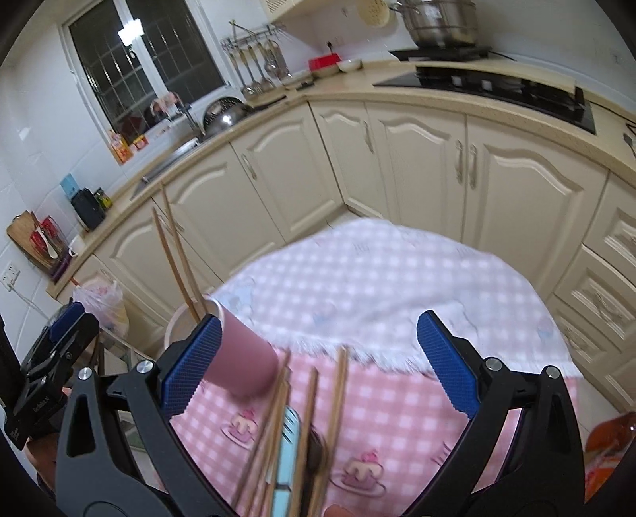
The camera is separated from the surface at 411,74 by 77.0 centimetres.
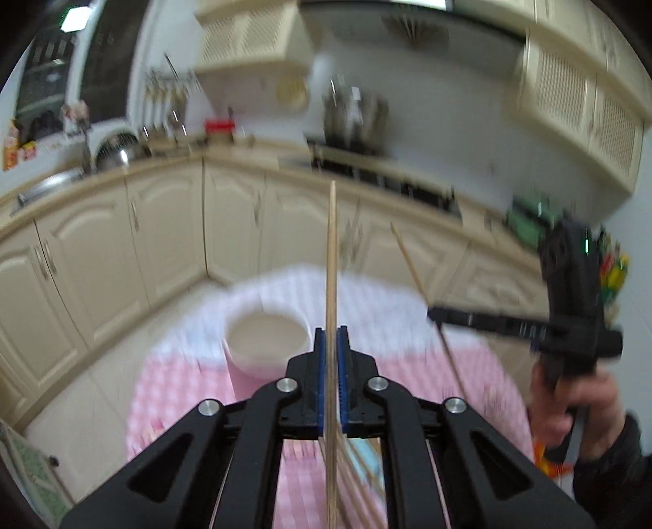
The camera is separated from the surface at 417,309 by 44.3 centimetres.
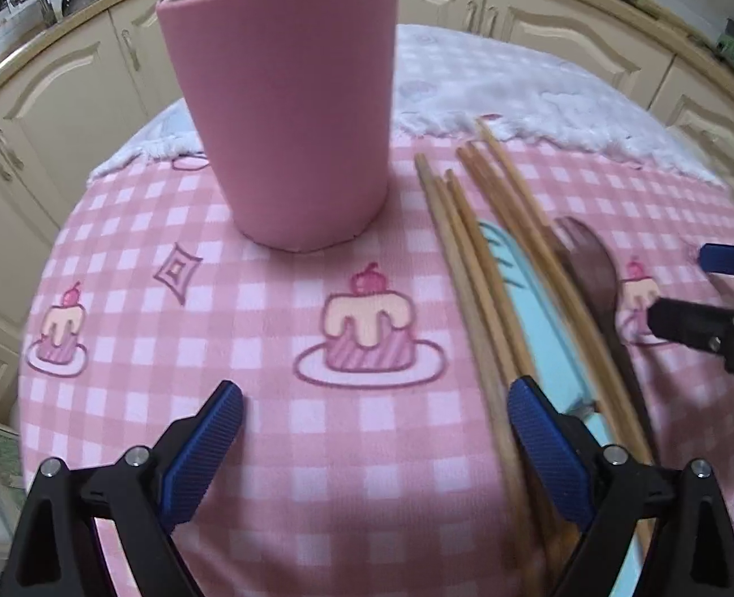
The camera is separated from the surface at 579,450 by 7.0 centimetres.
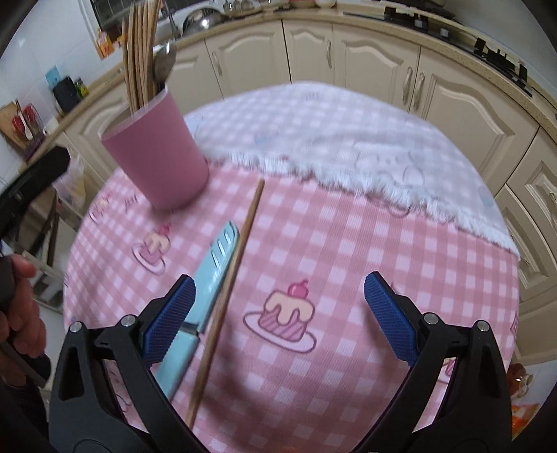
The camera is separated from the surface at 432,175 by 18.3 centimetres.
